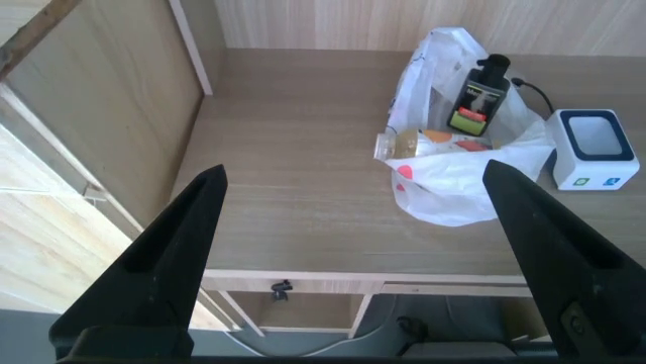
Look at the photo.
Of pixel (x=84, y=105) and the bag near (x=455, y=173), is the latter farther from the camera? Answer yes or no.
Yes.
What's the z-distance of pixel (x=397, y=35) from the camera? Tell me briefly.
58.6 centimetres, roughly.
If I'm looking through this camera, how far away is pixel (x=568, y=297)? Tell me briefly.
Roughly 8.2 centimetres.
